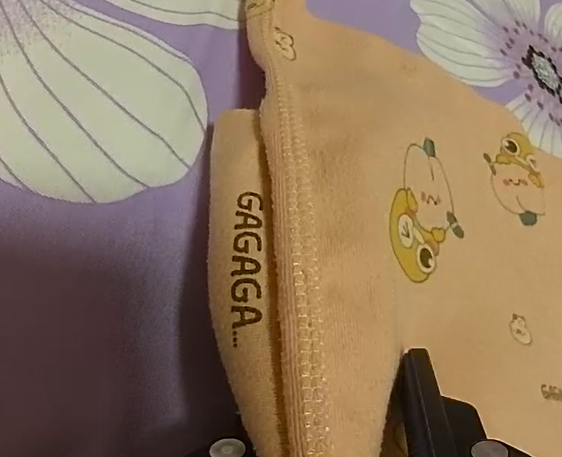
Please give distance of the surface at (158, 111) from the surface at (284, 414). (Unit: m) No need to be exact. 0.09
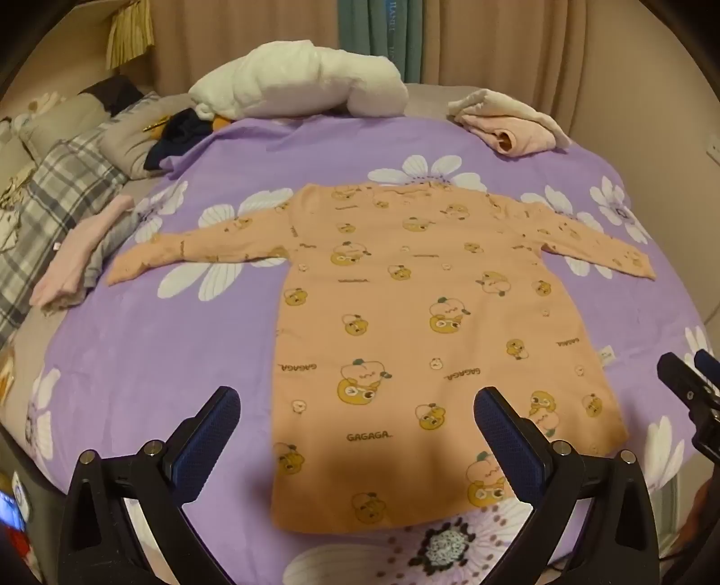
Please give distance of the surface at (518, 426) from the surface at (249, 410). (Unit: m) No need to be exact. 0.22
